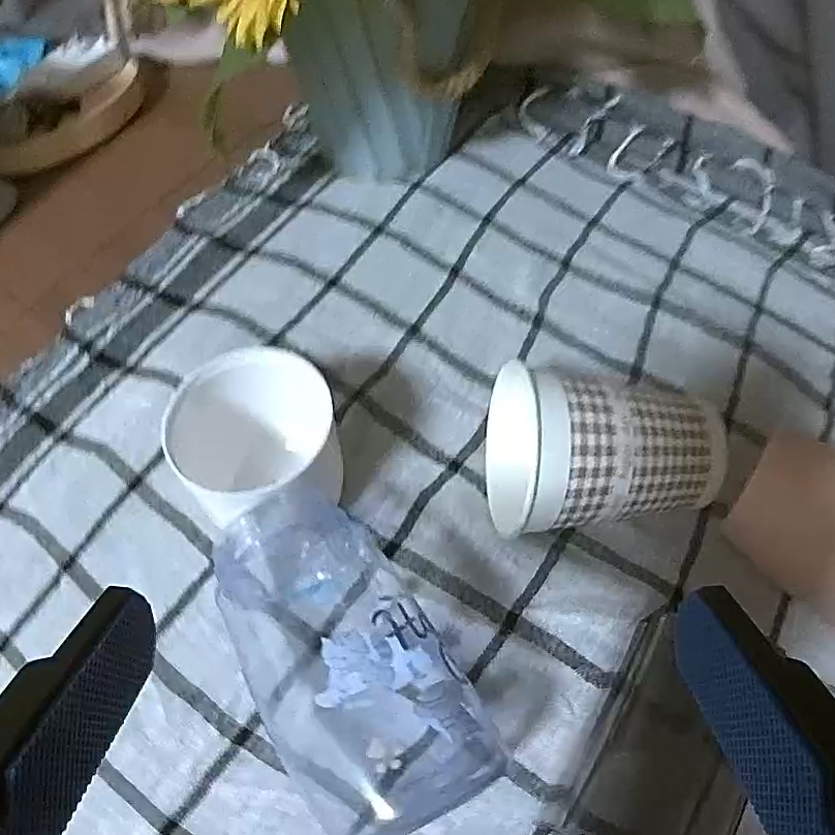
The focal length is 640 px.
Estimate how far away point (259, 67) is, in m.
0.547
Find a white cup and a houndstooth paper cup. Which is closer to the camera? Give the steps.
White cup: pixel (252, 421), depth ≈ 25.7 cm
Houndstooth paper cup: pixel (574, 449), depth ≈ 23.0 cm
Depths: 23.0 < 25.7
Closer to the camera: houndstooth paper cup
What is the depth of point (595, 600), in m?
0.255
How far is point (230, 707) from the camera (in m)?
0.231
